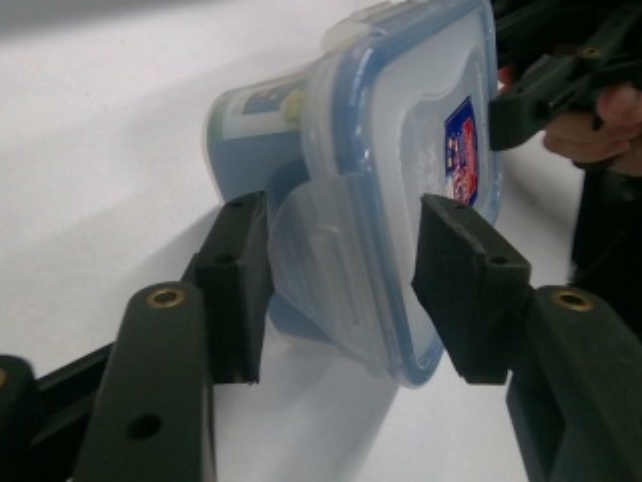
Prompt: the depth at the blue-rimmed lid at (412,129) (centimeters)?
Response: Approximately 11.7 cm.

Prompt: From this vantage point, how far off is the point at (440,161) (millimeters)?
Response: Close to 139 mm.

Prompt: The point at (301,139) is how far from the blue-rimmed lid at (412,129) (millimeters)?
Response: Roughly 33 mm.

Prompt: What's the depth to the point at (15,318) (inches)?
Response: Looks like 4.2 in.

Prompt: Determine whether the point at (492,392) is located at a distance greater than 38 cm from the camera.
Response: no

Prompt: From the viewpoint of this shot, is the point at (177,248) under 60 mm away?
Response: no

